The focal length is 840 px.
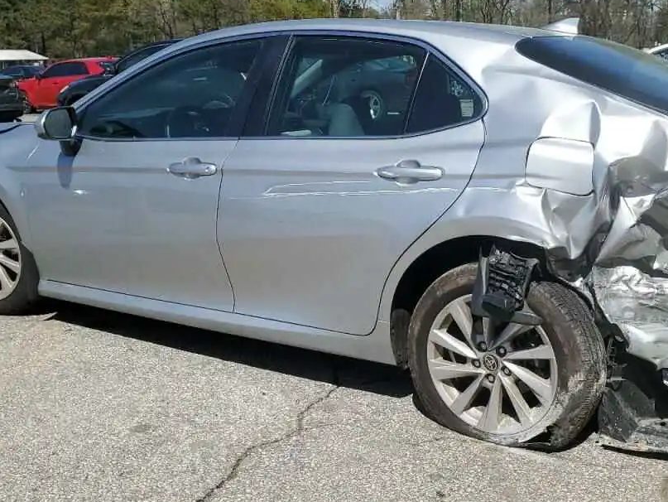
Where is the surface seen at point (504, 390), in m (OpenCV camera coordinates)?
(0.68, 0.56, 3.31)

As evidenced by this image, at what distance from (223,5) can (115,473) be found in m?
54.2

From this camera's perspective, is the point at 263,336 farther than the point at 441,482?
Yes

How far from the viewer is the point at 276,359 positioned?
14.6 ft

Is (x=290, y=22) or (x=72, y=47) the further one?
(x=72, y=47)

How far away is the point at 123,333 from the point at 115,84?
1.42m

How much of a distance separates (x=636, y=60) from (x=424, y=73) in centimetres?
108

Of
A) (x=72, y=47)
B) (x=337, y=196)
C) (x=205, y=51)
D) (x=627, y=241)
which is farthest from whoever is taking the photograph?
(x=72, y=47)

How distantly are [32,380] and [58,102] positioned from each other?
19166mm

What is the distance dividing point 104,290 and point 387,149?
6.23ft

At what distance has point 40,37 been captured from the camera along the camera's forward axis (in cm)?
7227

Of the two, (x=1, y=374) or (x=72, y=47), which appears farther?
(x=72, y=47)

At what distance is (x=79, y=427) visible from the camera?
3735mm

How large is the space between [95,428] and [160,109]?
163 centimetres

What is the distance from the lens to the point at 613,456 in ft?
10.8

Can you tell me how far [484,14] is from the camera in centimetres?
4721

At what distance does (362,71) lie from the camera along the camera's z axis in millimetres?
3753

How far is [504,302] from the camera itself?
3110 mm

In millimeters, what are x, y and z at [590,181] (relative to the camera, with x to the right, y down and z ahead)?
(929, -253, 2977)

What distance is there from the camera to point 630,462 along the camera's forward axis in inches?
127

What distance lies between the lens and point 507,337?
3242 mm

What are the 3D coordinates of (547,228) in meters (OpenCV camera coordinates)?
(0.79, -0.08, 3.03)

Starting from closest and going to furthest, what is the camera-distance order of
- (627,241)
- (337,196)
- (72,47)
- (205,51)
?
1. (627,241)
2. (337,196)
3. (205,51)
4. (72,47)
